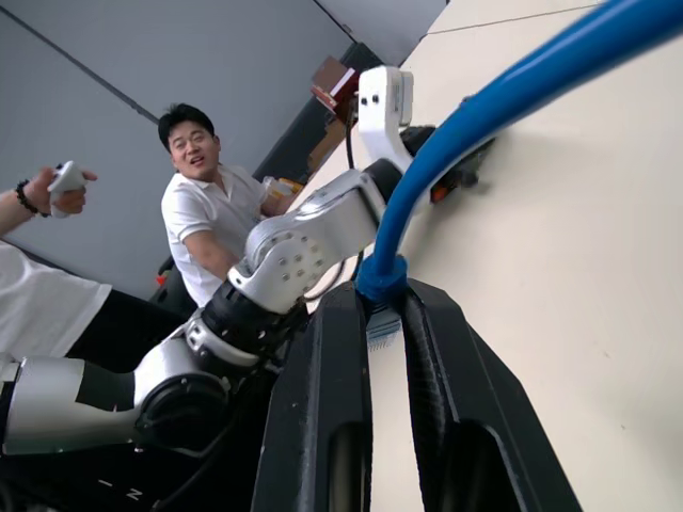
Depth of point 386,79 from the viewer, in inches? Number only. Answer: 11.7
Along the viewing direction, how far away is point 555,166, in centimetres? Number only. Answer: 28.6
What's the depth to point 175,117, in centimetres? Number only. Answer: 106.5
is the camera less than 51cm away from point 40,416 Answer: Yep.
